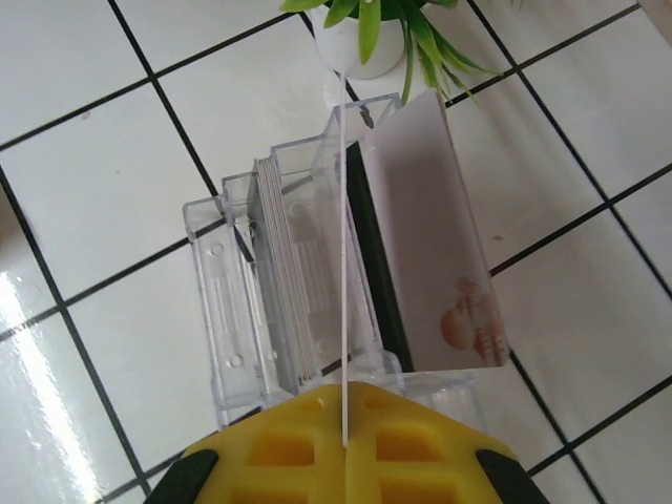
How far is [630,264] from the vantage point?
0.238 metres

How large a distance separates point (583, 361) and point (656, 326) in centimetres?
4.9

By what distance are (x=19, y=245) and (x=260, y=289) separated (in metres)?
0.141

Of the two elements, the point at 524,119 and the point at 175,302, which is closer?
the point at 175,302

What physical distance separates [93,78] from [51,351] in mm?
159

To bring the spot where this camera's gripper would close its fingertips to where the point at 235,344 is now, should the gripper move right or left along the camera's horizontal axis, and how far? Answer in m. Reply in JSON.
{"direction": "left", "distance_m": 0.055}

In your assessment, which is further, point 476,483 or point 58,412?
point 58,412

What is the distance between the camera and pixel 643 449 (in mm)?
220

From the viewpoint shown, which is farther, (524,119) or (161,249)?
(524,119)

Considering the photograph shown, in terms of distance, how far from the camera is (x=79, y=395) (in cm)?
21.4

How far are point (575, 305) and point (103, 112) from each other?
0.294 m

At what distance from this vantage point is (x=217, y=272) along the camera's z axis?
0.228 m

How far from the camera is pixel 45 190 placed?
0.232m

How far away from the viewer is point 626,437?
0.725 ft

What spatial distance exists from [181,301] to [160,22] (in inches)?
6.79

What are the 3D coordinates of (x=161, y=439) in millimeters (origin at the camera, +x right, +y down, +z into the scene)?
(-90, 94, 212)

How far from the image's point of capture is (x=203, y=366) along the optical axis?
219 millimetres

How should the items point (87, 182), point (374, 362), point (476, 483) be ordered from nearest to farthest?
point (476, 483), point (374, 362), point (87, 182)

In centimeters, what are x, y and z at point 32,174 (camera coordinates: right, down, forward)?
(-17.2, -4.6, 23.3)

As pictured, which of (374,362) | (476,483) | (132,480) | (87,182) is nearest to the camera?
(476,483)

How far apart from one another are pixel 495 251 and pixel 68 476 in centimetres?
25.4

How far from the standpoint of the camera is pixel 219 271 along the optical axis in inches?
8.97

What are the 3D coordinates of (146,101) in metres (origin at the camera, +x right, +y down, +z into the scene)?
(-0.112, -0.092, 0.243)

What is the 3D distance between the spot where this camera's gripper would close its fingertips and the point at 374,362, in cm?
5.1

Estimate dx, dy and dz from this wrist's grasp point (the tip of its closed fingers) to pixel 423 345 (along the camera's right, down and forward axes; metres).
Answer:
(0.027, -0.005, 0.043)

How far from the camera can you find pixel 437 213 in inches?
5.19

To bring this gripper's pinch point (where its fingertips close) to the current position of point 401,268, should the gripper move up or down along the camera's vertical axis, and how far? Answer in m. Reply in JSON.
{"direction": "up", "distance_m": 0.030}
